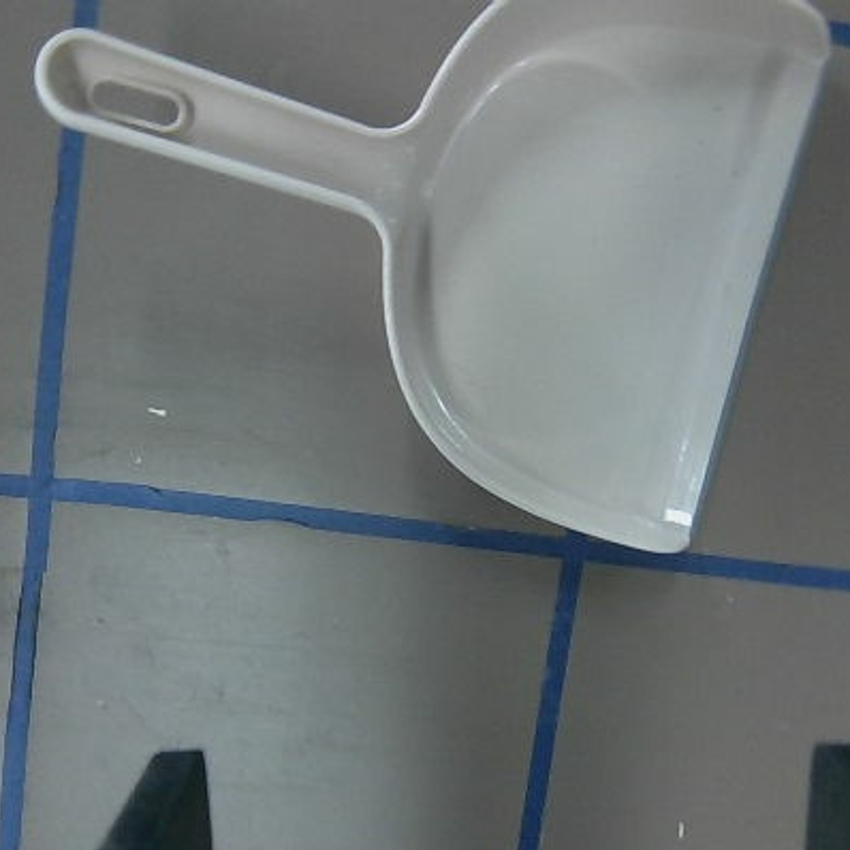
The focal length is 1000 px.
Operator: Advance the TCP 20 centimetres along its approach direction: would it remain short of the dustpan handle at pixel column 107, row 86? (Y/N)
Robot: Y
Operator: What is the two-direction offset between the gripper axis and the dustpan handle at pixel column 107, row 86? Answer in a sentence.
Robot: Go 14 centimetres to the left and 15 centimetres up.
